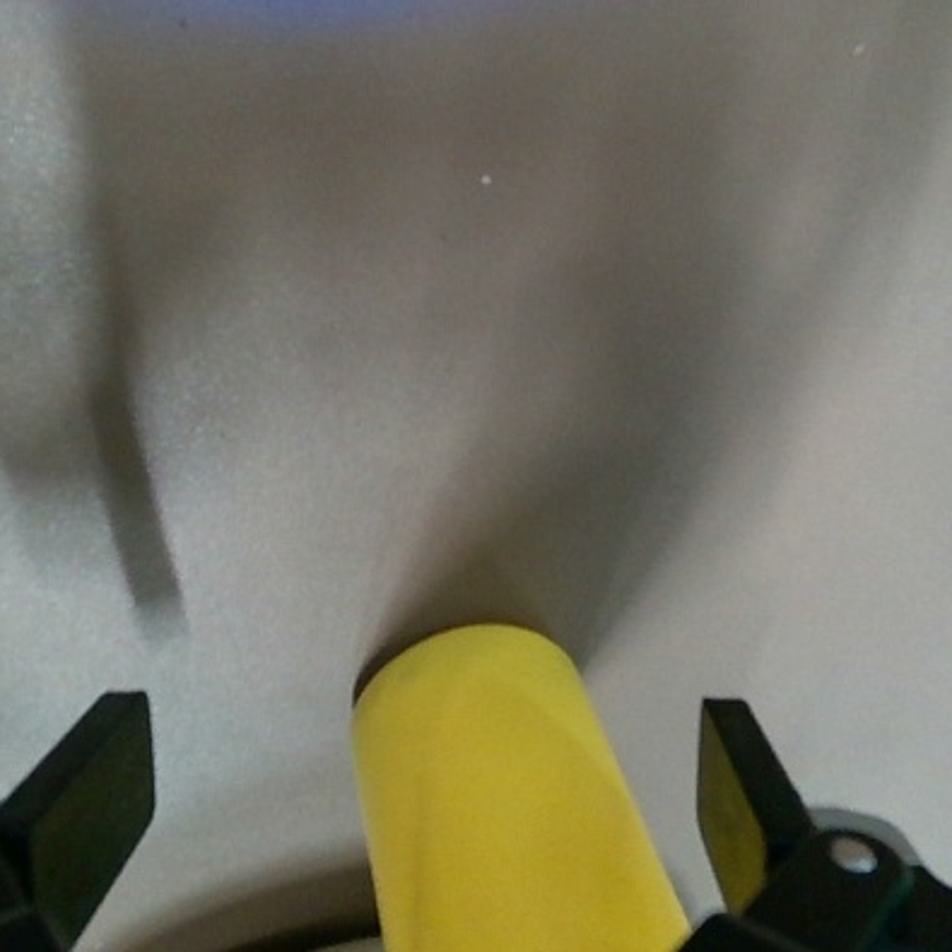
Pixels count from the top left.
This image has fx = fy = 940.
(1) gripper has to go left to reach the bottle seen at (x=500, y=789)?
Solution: nope
